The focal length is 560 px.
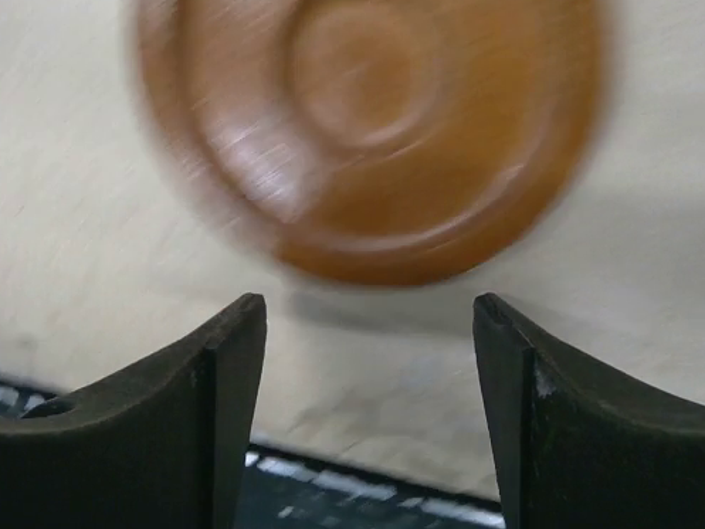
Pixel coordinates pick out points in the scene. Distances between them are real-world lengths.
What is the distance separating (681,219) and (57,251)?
0.179 metres

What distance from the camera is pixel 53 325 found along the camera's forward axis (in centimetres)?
19.1

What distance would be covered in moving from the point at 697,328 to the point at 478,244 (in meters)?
0.065

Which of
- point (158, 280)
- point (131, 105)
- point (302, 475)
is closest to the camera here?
point (131, 105)

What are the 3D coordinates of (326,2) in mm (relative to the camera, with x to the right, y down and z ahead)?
(-6, -61, 128)

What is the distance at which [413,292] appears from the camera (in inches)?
6.21

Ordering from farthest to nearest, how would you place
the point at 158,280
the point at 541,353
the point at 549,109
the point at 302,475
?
the point at 302,475 > the point at 158,280 > the point at 549,109 > the point at 541,353

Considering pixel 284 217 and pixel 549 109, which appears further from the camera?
pixel 284 217

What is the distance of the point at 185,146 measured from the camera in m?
0.152

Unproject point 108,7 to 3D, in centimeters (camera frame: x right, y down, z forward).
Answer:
(-6.2, -6.5, 14.0)

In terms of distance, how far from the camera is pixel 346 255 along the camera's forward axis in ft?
0.491

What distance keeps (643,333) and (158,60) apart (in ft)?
0.483

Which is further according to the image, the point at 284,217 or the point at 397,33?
the point at 284,217

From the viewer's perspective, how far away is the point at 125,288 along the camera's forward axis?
0.177 metres

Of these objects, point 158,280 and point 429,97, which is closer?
point 429,97

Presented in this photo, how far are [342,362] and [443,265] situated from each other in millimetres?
50

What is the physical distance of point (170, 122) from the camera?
14.9 cm

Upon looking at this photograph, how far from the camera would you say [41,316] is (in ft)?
0.623

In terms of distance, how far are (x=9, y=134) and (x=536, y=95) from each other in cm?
14.6

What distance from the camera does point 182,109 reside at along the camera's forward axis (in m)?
0.146

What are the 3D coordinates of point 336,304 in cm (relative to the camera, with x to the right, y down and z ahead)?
(-0.4, 1.2, 16.4)

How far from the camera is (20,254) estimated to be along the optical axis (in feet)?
0.591

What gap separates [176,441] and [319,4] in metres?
0.099
